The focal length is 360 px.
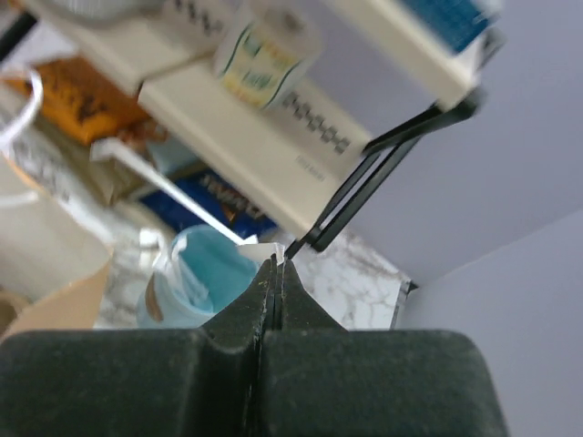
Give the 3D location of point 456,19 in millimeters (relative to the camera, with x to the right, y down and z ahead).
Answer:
(109, -134, 236)

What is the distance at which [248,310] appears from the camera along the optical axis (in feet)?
0.297

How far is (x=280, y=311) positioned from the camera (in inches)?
3.55

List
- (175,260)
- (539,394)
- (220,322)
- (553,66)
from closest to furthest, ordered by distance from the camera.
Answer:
(220,322) → (175,260) → (539,394) → (553,66)

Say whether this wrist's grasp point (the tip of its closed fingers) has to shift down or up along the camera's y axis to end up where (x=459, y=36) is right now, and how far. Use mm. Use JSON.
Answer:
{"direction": "up", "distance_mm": 145}

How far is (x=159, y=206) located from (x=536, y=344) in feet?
1.774

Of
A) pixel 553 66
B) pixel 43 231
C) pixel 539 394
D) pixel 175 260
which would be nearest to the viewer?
pixel 43 231

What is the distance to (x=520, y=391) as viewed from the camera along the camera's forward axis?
1.419 ft

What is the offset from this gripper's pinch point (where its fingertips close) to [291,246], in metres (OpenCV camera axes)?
(0.003, 0.019, 0.385)

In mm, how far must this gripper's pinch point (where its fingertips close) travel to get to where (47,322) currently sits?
166

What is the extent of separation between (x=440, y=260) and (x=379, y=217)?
15.4 cm

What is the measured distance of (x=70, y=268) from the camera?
0.933ft

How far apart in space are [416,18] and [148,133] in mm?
430

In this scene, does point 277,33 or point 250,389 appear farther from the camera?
point 277,33

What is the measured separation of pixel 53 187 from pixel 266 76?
34.0 centimetres

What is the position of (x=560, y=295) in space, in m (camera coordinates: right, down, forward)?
(0.359, 0.101, 0.475)

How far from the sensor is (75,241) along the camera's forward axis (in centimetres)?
25.2

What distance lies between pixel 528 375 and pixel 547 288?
13.4 cm

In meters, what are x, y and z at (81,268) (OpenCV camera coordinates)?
(-0.164, 0.037, 0.273)

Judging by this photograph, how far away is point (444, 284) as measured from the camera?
710 mm

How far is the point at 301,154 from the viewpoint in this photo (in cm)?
44.6

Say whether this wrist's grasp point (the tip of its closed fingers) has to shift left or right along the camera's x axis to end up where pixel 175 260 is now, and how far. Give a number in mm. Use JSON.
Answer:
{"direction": "left", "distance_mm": 106}

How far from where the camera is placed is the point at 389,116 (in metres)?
0.594

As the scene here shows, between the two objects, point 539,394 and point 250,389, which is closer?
point 250,389

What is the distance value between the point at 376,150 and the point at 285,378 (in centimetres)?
47.4

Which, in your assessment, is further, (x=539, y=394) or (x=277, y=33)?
(x=539, y=394)

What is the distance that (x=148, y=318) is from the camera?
0.420 meters
